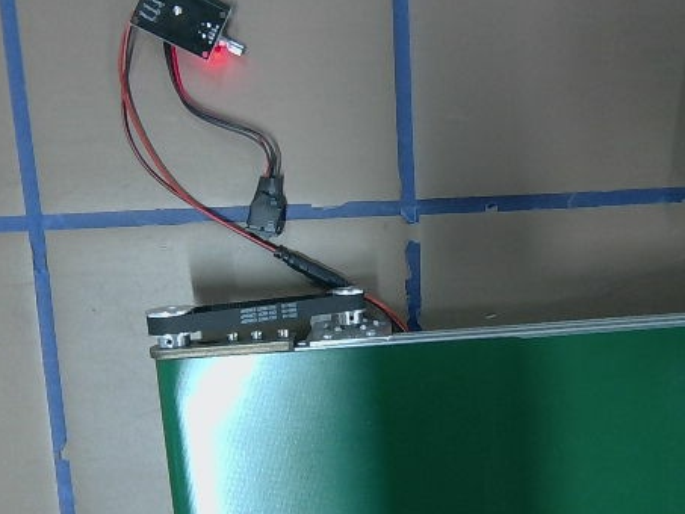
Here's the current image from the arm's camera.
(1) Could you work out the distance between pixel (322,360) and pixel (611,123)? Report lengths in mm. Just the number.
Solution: 237
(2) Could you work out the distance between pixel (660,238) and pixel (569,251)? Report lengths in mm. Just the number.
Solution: 60
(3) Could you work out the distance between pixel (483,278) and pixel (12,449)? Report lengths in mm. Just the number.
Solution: 334
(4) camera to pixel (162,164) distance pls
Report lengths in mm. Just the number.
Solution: 452
